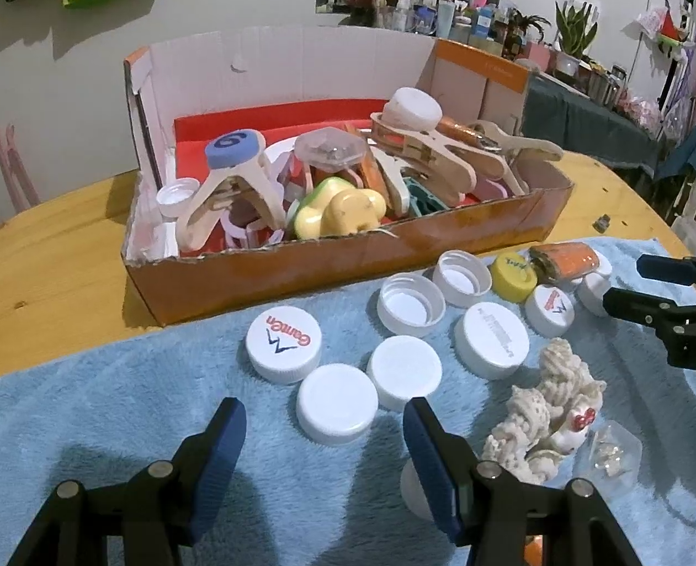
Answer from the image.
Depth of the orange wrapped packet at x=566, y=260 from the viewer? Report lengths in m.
0.176 metres
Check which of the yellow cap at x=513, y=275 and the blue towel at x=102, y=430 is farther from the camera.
The yellow cap
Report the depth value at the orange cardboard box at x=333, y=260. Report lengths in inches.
5.9 inches
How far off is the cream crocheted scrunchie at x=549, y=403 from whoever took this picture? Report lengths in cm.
11.2 centimetres
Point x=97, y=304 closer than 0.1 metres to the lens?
No
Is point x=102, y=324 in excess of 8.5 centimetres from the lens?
Yes
